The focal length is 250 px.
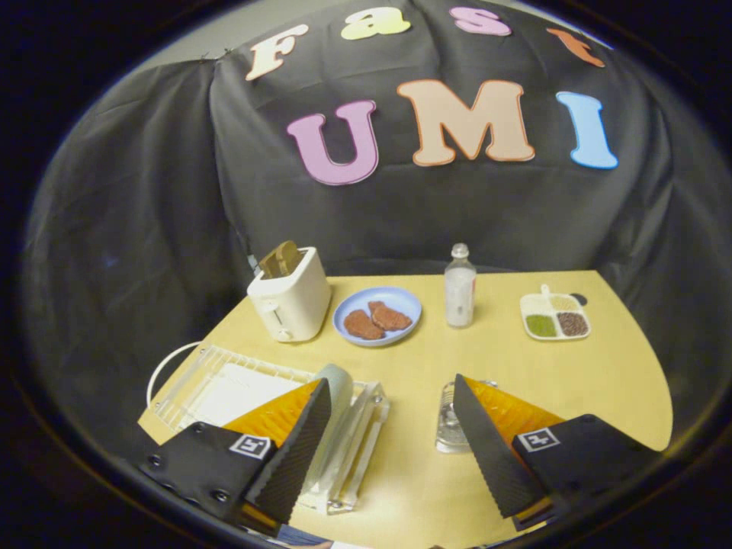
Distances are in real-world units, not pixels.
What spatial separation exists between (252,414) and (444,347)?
1.433 feet

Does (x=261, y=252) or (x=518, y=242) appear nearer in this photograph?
(x=518, y=242)

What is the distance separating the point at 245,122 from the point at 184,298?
31.76 inches

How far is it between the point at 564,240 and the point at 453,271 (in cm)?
48.6

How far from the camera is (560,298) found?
46.2 cm

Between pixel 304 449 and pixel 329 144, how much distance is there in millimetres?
843

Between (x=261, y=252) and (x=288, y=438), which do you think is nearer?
(x=288, y=438)

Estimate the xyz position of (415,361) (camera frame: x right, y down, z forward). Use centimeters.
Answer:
(9.2, 19.1, 44.8)

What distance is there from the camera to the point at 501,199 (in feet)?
2.066

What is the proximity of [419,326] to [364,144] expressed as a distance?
24.39 inches

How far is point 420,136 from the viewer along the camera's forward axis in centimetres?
60.5

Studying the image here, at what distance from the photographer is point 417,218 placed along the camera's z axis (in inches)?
30.13

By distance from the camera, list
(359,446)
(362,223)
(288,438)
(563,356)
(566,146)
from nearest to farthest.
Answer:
1. (288,438)
2. (359,446)
3. (563,356)
4. (566,146)
5. (362,223)

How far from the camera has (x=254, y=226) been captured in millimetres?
971

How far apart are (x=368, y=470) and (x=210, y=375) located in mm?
456

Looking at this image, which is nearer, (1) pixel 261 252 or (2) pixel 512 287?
(2) pixel 512 287

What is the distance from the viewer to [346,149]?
69.4 cm

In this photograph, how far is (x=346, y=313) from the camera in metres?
0.622

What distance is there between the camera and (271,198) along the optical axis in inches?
34.31

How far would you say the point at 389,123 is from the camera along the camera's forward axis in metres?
0.607

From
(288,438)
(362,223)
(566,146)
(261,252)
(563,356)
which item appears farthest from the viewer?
(261,252)

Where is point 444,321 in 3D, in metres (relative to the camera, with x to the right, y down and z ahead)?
(0.176, 0.121, 0.532)

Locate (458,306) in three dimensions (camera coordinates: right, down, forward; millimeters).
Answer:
(183, 73, 468)
